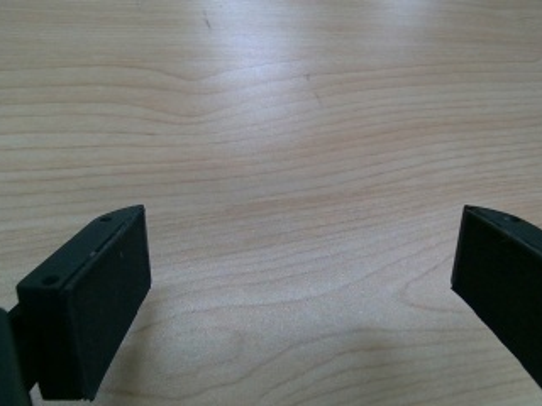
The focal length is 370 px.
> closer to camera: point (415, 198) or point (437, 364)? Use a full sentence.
From the camera's viewpoint, the closer of point (415, 198) and point (437, 364) is point (437, 364).
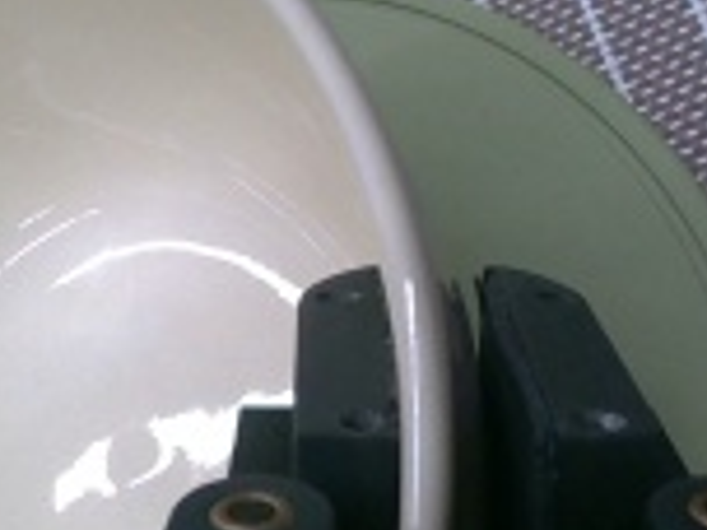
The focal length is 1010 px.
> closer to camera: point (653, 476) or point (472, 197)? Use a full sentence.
From the camera's viewpoint, the closer of point (653, 476) and point (472, 197) is point (653, 476).
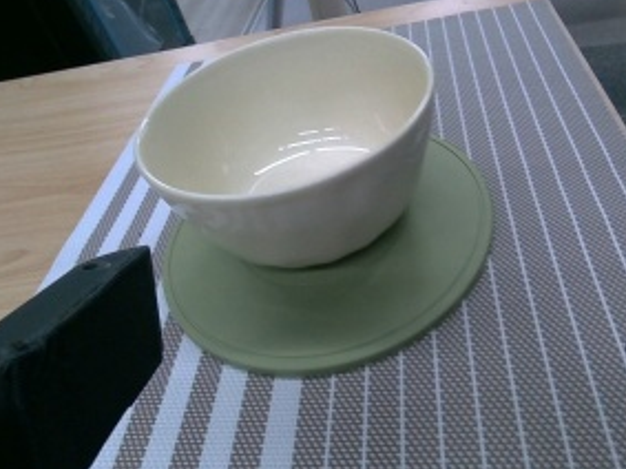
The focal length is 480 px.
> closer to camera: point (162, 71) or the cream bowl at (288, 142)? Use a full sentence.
From the camera's viewpoint, the closer of point (162, 71) and the cream bowl at (288, 142) is the cream bowl at (288, 142).
